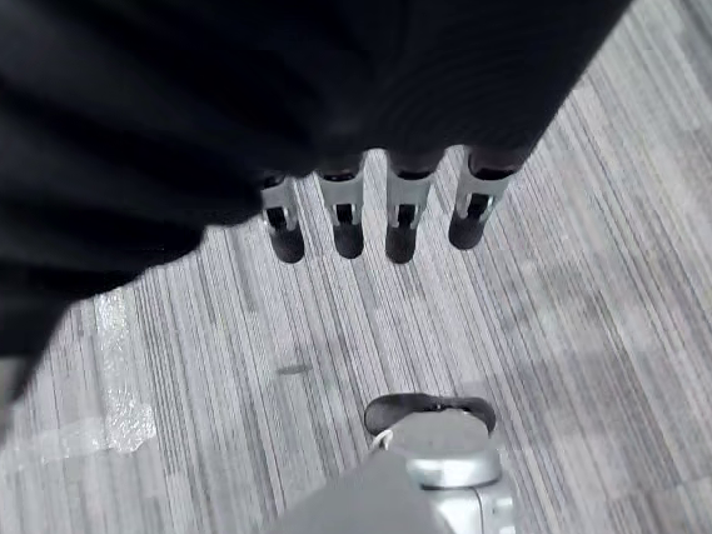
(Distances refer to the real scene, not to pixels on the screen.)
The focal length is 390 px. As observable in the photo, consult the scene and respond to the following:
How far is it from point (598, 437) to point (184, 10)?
0.68 meters

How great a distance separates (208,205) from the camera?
0.08 metres

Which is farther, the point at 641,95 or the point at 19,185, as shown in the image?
the point at 641,95

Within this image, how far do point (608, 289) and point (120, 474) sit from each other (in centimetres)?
80.8

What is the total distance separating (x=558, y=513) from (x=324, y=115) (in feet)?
2.18

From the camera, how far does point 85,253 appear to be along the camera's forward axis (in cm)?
7.3

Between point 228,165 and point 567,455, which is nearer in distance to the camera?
point 228,165

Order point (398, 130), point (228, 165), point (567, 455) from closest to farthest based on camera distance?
point (228, 165)
point (398, 130)
point (567, 455)

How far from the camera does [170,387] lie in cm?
63.0

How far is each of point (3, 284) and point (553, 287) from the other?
0.64 m

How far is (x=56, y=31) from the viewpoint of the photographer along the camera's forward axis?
0.196 ft

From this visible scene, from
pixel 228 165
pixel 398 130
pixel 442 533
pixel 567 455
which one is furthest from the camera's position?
pixel 567 455

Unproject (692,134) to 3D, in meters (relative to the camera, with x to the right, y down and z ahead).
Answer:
(0.522, -0.205, 0.638)

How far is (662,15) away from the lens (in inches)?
27.41

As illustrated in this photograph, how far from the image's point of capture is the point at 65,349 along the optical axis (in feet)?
2.19

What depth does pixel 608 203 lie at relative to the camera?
24.66 inches

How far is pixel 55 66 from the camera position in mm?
64

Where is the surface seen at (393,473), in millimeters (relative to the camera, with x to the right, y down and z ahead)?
(22, 119, 222)

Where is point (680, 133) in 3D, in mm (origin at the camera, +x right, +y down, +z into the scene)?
(504, -208, 641)

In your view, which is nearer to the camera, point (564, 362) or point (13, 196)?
point (13, 196)

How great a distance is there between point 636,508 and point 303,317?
546 millimetres

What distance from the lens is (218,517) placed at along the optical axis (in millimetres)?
572

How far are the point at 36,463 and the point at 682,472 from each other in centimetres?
99.4
